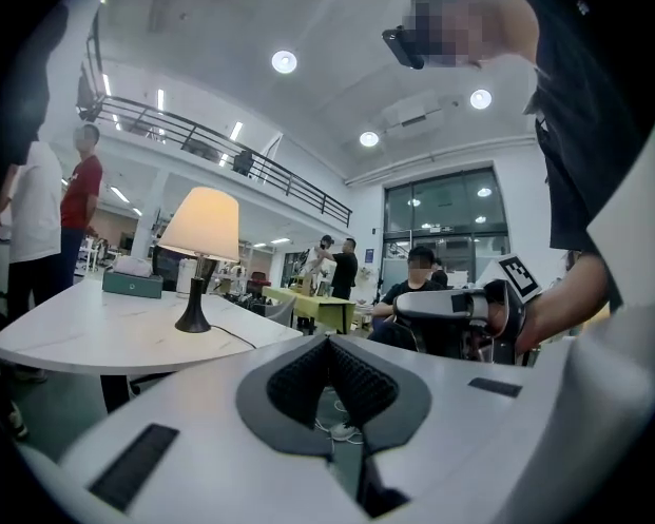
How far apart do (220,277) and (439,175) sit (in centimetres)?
645.7

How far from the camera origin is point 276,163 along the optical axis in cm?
360.1

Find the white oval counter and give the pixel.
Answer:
[84, 338]

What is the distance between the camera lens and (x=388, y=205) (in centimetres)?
507.6

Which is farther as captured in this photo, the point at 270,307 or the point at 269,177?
the point at 269,177

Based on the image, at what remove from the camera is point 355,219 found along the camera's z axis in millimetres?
5489

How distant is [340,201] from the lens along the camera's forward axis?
212.22 inches

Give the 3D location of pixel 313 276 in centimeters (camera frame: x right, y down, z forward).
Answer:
(-15.7, 17.0, 182.4)

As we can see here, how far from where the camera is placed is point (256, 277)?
11.029 feet

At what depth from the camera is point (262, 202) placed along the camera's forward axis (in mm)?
3284

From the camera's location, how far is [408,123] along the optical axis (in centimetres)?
281.5

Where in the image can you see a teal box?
[132, 286]

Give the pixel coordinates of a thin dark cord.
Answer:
(243, 336)

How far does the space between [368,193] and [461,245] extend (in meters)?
3.377

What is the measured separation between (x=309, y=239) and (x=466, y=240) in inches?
184.34

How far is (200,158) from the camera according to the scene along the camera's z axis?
2211mm

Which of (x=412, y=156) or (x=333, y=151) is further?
(x=333, y=151)

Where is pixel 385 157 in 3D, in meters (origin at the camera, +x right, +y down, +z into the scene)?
(1.904, -3.417, 4.508)

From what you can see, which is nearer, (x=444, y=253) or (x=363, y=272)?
(x=444, y=253)

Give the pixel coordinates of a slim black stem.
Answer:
[200,254]

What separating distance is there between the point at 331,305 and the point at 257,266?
5.332 meters
